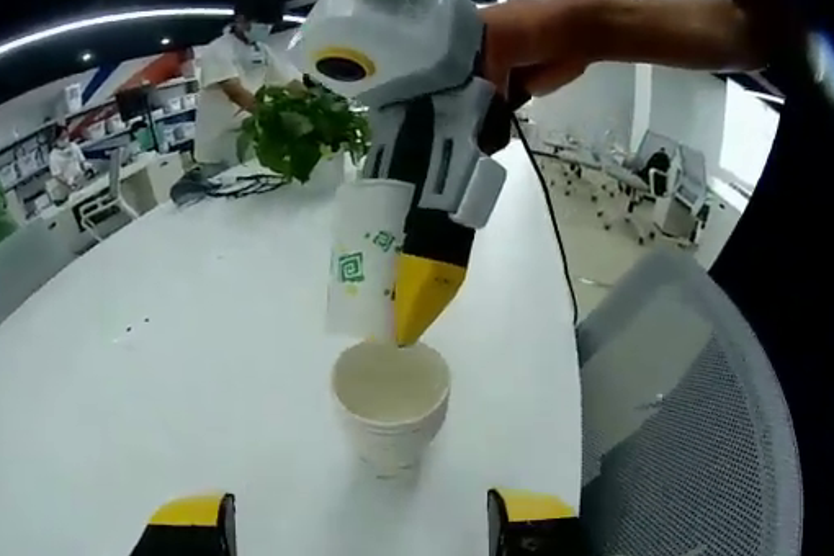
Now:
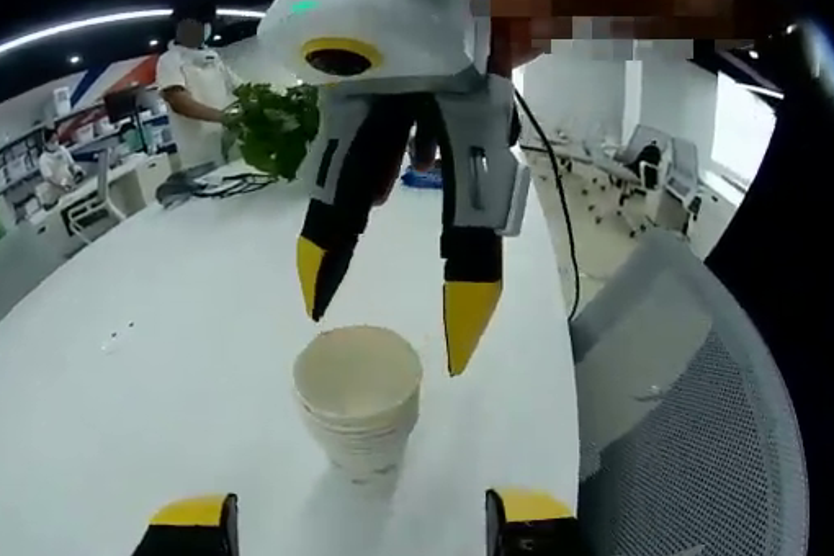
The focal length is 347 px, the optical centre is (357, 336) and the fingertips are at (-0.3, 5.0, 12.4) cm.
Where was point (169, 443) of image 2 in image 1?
[181, 440]
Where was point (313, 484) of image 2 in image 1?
[322, 484]
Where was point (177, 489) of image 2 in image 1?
[188, 486]
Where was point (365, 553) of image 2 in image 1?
[371, 551]
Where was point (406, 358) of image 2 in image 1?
[434, 368]
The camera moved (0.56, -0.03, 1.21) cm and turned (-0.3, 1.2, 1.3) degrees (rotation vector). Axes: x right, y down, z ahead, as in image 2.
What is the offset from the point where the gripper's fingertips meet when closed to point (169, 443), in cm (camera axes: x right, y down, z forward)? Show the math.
Match in image 1: (181, 440)
Lens distortion: too large to triangulate
Depth ~ 29.4 cm
Right of the camera ~ -18.6 cm
Down from the camera ~ 10.7 cm
Offset = (right, down, depth) - fingertips = (-18.6, 10.7, 29.4) - (-0.3, 5.0, 12.4) = (-18.3, 5.7, 17.0) cm
Would closing now pinch that exact spot? no
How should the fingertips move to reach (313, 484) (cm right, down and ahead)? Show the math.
Match in image 1: (322, 484)
Lens distortion: small
With the camera's turn undone = (322, 484) rotated by (0.3, -1.2, -1.3) degrees = (318, 483)
Disparity in x = 318 - 313 = 5 px, too small to triangulate
Depth ~ 26.2 cm
Right of the camera ~ -3.6 cm
Down from the camera ~ 12.1 cm
Offset = (right, down, depth) - fingertips = (-3.6, 12.1, 26.2) - (-0.3, 5.0, 12.4) = (-3.3, 7.1, 13.8) cm
Would closing now pinch that exact spot? no
